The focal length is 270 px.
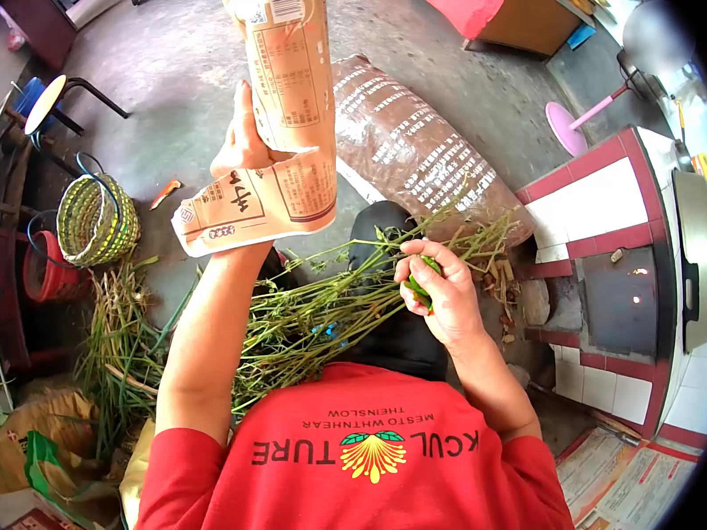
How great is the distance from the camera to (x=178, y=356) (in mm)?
213

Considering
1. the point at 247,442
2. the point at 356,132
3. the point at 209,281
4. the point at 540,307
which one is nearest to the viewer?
the point at 247,442

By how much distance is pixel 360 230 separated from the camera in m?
0.465

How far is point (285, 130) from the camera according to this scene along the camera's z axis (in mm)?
161

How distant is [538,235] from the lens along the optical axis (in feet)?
2.440

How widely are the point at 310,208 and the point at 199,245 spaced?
0.108 meters

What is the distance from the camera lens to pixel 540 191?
70.6 centimetres

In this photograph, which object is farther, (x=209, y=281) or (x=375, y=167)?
(x=375, y=167)

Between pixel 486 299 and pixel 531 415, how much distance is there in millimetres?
697

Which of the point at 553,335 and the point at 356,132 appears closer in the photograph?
the point at 356,132

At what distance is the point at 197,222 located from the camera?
0.211 meters

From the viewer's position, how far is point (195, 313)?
224 millimetres

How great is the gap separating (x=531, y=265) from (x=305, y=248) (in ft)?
2.632

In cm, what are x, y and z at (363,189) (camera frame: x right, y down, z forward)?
(3.1, -21.2, 74.5)

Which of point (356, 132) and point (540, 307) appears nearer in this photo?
point (356, 132)

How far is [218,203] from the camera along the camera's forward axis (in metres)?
0.209

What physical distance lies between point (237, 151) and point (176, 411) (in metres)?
0.241

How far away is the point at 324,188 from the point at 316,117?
0.065 metres

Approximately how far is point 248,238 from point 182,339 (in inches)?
4.74

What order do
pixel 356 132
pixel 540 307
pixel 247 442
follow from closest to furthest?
pixel 247 442 → pixel 356 132 → pixel 540 307

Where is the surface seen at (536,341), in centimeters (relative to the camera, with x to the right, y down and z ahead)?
(72.0, 29.0, 85.6)

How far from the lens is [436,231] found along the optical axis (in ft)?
2.296

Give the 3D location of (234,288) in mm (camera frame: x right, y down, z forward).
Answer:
(-110, 22, 234)
